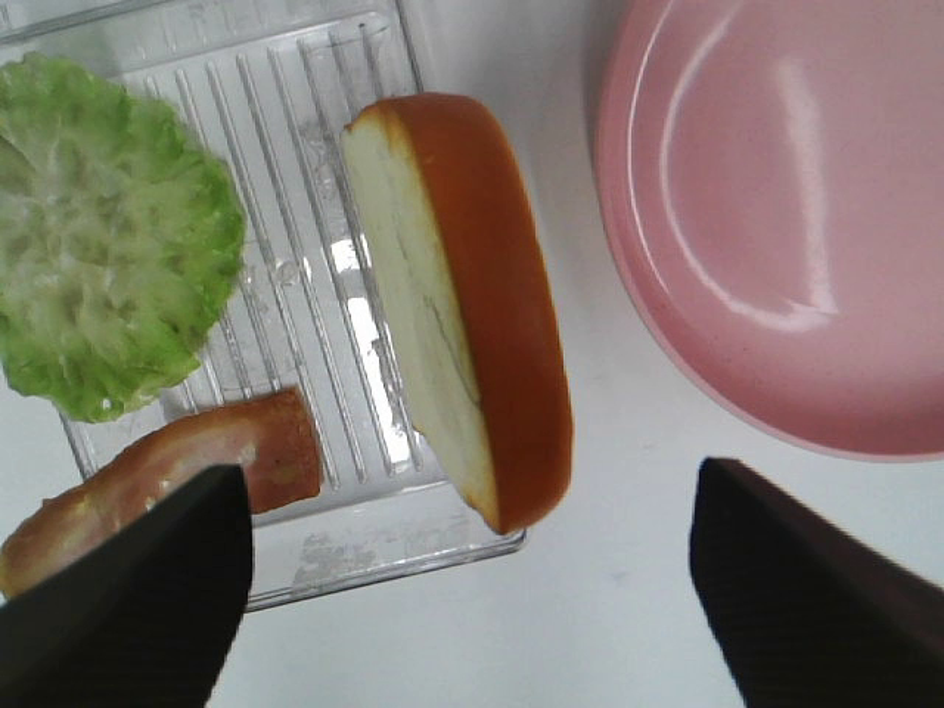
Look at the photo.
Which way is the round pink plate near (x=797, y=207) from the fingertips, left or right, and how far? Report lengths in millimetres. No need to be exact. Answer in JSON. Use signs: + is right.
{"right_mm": 118}

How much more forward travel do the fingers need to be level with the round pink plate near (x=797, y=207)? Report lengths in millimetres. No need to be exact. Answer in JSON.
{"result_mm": 153}

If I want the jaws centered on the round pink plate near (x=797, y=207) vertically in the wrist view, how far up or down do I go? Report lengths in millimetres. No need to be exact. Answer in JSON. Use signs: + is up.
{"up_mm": 18}

